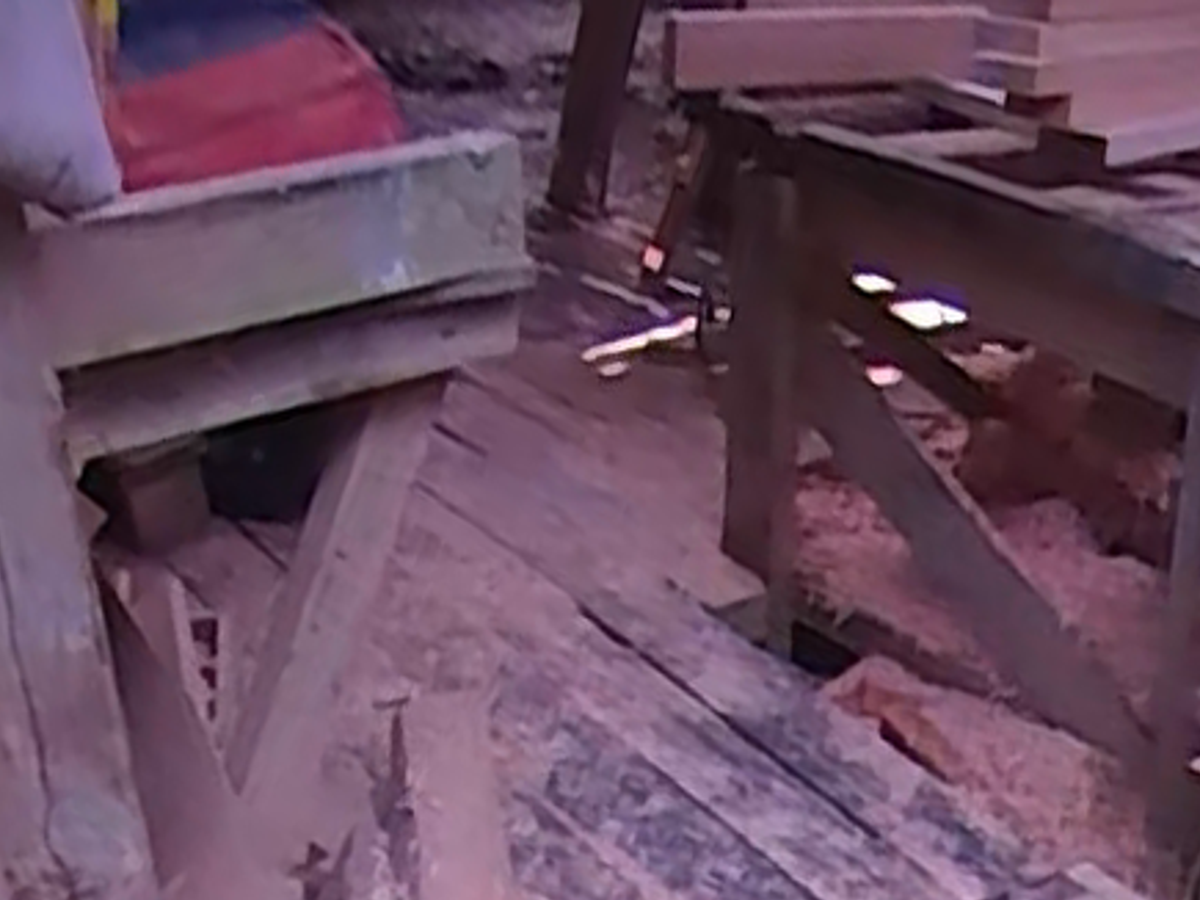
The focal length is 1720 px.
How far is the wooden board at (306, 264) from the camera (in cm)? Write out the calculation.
Opposite edges: (40, 283), (521, 203)
Actual span ~ 28.3 cm
Span in pixels = sqrt((521 - 40)**2 + (283 - 203)**2) = 488 px
Depth = focal length * actual span / span in pixels = 1720 * 28.3 / 488 = 99.7 cm
